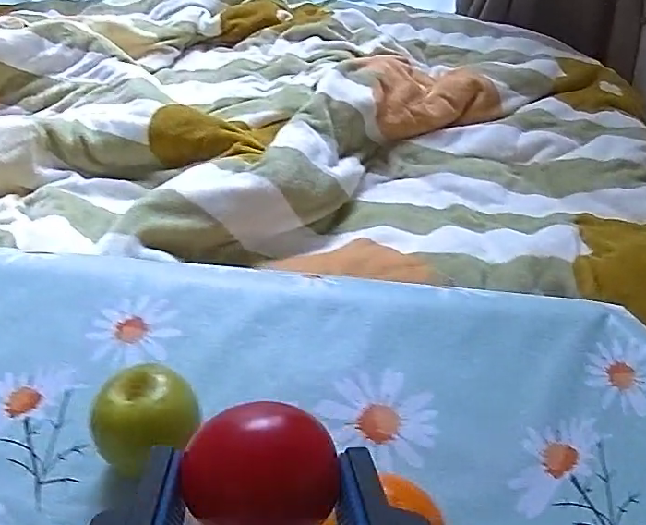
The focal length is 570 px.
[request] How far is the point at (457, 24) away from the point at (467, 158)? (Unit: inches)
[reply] Around 19.6 inches, point to point.
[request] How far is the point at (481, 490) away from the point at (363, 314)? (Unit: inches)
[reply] Around 4.8 inches, point to point.
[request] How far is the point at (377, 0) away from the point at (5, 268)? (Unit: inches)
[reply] Around 51.6 inches, point to point.
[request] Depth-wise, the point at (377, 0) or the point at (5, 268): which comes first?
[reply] The point at (5, 268), I think.
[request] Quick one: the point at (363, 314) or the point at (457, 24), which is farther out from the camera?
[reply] The point at (457, 24) is deeper.
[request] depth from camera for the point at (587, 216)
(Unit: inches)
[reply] Estimated at 24.5 inches.
